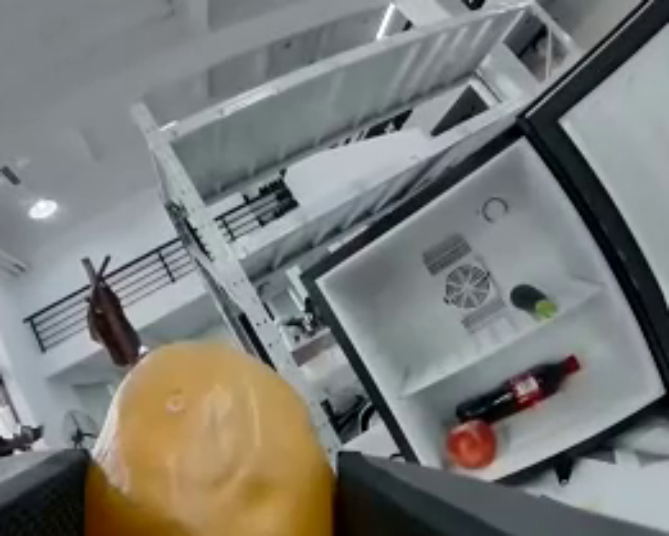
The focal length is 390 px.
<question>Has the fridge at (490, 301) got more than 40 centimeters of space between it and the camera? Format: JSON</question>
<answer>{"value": true}</answer>
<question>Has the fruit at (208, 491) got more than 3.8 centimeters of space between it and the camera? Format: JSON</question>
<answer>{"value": true}</answer>
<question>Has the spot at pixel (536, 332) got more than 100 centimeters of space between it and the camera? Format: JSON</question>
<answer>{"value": false}</answer>
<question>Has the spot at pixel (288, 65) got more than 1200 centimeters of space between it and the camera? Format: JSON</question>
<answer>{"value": false}</answer>
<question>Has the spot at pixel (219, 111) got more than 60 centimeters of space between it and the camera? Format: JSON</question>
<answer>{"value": true}</answer>
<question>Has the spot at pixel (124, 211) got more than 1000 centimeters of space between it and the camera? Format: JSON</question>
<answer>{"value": false}</answer>
